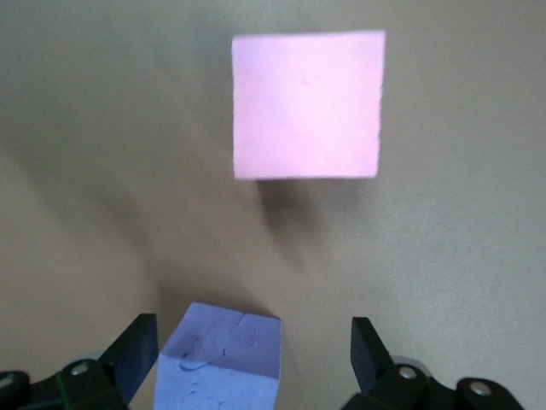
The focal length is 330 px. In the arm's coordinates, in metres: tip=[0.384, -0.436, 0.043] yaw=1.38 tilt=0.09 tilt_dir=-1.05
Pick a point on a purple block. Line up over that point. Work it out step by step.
Purple block: at (220, 356)
Where the gripper would land: (265, 292)
Error right in the picture ≈ -0.020 m
Error up in the picture ≈ -0.017 m
Picture right, in the arm's axes = (cos(yaw), sin(yaw)) = (cos(1.38), sin(1.38)) = (0.190, 0.982)
Picture up, in the arm's axes = (-sin(yaw), cos(yaw)) = (-0.982, 0.190)
Move = error right × picture right + error up × picture up = -0.020 × (0.190, 0.982) + (-0.017) × (-0.982, 0.190) = (0.013, -0.023) m
New position = tip + move = (0.384, -0.436) + (0.013, -0.023) = (0.397, -0.459) m
Distance to move = √(0.013² + (-0.023)²) = 0.026 m
Lined up to begin with (within 0.02 m)? 0.026 ≥ 0.02, so no
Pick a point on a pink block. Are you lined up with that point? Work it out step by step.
Pink block: at (308, 89)
Where the gripper would land: (265, 292)
Error right in the picture ≈ 0.027 m
Error up in the picture ≈ 0.114 m
Picture right, in the arm's axes = (cos(yaw), sin(yaw)) = (cos(1.38), sin(1.38)) = (0.190, 0.982)
Picture up, in the arm's axes = (-sin(yaw), cos(yaw)) = (-0.982, 0.190)
Move = error right × picture right + error up × picture up = 0.027 × (0.190, 0.982) + 0.114 × (-0.982, 0.190) = (-0.107, 0.048) m
New position = tip + move = (0.384, -0.436) + (-0.107, 0.048) = (0.277, -0.388) m
Distance to move = √((-0.107)² + 0.048²) = 0.117 m
Lined up (within 0.02 m)? 0.117 ≥ 0.02, so no
